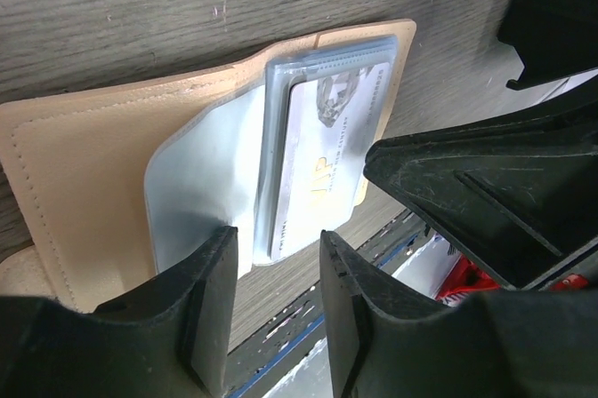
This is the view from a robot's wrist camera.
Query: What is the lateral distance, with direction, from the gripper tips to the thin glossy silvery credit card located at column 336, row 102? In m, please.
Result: Right by 0.023 m.
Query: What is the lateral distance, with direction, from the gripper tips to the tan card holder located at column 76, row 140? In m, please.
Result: Left by 0.046 m.
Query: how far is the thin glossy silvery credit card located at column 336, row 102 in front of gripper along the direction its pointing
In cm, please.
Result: Roughly 3.6 cm.
